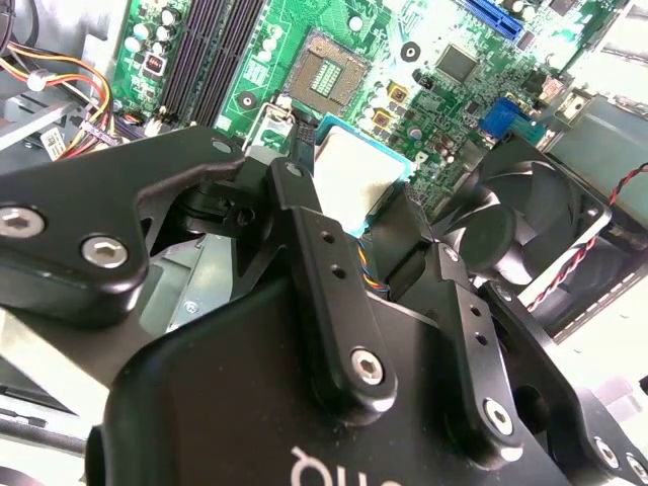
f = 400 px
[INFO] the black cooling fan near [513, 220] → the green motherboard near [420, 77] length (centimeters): 12
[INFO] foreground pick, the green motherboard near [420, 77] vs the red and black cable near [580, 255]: red and black cable
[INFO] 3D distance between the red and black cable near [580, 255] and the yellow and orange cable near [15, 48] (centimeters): 30
